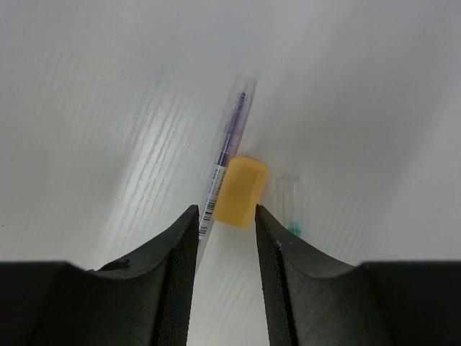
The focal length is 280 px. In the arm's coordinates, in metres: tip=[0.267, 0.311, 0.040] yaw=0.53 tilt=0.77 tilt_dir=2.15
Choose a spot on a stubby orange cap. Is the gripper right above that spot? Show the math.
Stubby orange cap: at (245, 176)
Where the gripper would land: (226, 207)
Offset right in the picture ≈ 0.011 m
Offset up in the picture ≈ 0.018 m
Picture right, in the arm's axes = (cos(yaw), sin(yaw)) = (cos(0.53), sin(0.53)) = (0.863, 0.506)
Picture up, in the arm's axes = (-sin(yaw), cos(yaw)) = (-0.506, 0.863)
Move = offset right × picture right + offset up × picture up = 0.011 × (0.863, 0.506) + 0.018 × (-0.506, 0.863) = (0.000, 0.021) m
Target = tip + move = (0.267, 0.311) + (0.000, 0.021) = (0.267, 0.332) m
Length of the move = √(0.000² + 0.021²) = 0.021 m
Lined up (within 0.02 m)? 0.021 ≥ 0.02, so no
